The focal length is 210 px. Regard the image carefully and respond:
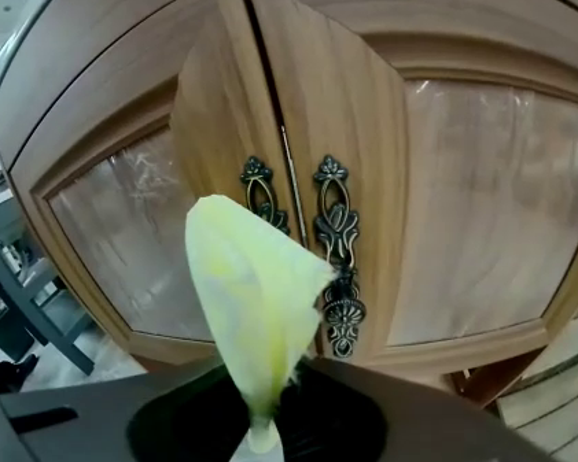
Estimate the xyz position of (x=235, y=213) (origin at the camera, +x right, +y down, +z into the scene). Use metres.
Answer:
(-0.025, -0.009, 0.096)

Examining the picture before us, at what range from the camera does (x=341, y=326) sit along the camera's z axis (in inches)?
4.96

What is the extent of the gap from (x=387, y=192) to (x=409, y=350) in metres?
0.133

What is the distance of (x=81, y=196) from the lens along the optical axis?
0.361ft

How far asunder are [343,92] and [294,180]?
0.039 meters

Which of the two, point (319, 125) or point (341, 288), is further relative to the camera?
point (341, 288)

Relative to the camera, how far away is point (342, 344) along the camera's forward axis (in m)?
0.135

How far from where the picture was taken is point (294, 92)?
0.235ft

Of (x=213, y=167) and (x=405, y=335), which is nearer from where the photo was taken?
(x=213, y=167)

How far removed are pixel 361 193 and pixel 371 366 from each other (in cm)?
15.0

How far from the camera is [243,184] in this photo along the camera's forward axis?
90 mm

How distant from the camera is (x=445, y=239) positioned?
0.093 meters

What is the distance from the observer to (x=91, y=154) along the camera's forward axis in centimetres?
9.0

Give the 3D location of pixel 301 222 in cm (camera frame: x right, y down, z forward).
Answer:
(0.6, -0.4, 9.7)

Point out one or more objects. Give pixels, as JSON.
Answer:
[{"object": "pale yellow cloth", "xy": [253, 283]}]

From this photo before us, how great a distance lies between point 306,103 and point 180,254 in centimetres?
11.2

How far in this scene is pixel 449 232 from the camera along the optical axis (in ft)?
0.299

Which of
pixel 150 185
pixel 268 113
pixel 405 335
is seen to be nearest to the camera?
pixel 268 113
